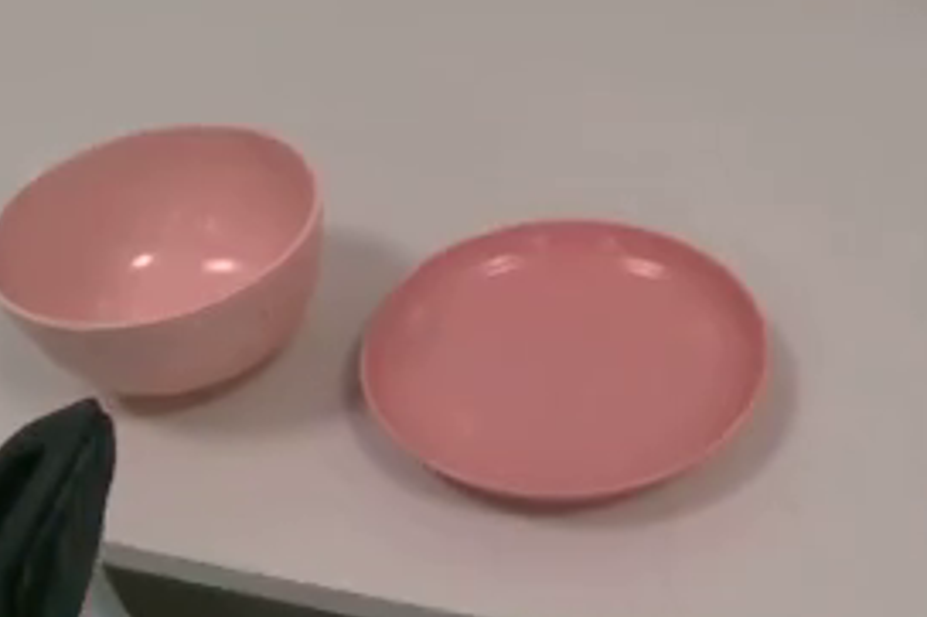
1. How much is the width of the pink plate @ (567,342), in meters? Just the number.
0.168
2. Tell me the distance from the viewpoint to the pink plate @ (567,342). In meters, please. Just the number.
0.487
